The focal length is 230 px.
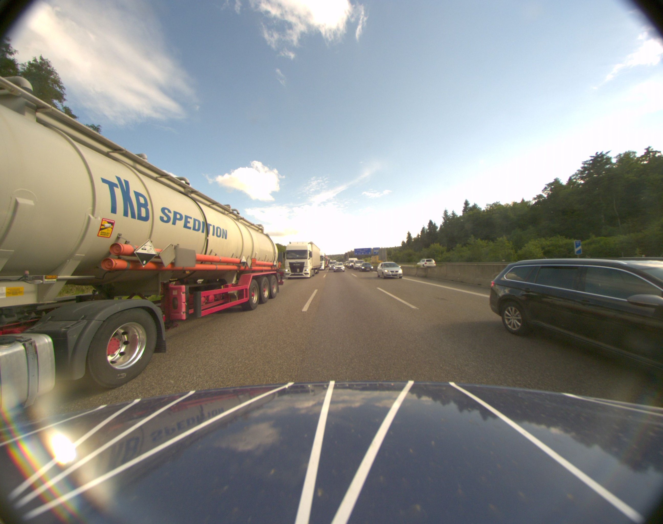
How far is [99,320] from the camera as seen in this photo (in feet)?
9.34

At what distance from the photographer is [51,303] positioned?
286cm

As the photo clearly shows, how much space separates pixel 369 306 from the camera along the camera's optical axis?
339 inches

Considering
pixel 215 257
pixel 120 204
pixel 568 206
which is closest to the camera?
pixel 120 204

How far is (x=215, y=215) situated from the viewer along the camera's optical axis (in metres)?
7.23

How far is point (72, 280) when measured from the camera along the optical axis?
3.00 meters

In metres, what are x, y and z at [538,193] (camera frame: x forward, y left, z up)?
(75.08, -66.17, 22.77)

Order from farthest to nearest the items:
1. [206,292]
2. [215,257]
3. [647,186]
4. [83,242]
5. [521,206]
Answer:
[521,206], [647,186], [206,292], [215,257], [83,242]

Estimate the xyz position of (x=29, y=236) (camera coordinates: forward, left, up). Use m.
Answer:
(2.35, 3.07, 0.28)

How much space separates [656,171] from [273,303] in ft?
319

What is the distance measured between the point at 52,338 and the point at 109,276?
2.72 feet

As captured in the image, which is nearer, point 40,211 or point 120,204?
point 40,211

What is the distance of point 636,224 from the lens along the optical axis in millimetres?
49567

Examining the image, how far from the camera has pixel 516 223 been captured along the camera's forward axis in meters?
78.0

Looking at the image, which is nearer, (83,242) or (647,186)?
(83,242)

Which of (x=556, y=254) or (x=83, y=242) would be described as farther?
(x=556, y=254)

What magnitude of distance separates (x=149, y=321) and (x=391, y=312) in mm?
6278

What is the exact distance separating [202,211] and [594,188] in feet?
273

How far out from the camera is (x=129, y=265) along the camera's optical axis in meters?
3.20

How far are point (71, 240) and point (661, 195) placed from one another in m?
87.9

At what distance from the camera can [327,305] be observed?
29.8 feet

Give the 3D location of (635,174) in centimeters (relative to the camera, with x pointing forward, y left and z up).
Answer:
(5799, -7547, 2250)

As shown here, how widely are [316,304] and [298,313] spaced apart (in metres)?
1.68
